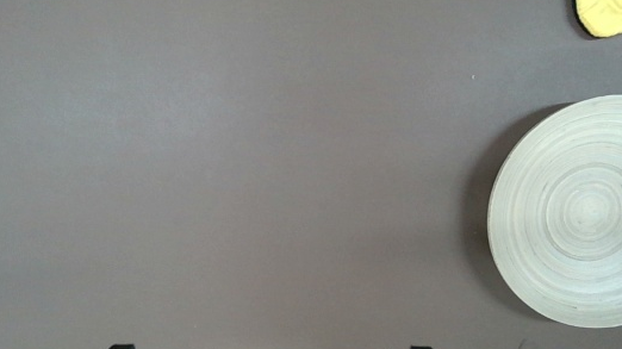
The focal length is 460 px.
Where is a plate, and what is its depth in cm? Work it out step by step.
Position in the image: (585, 200)
Edge pixels: (583, 101), (583, 326)
Span in the image = 326 - 101 = 225 px
Real span ≈ 29.0 cm
Depth = focal length × real span / span in the image = 460 × 29.0 / 225 = 59.3 cm
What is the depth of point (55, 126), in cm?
60.7
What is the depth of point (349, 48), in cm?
59.1
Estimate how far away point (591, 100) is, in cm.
55.6
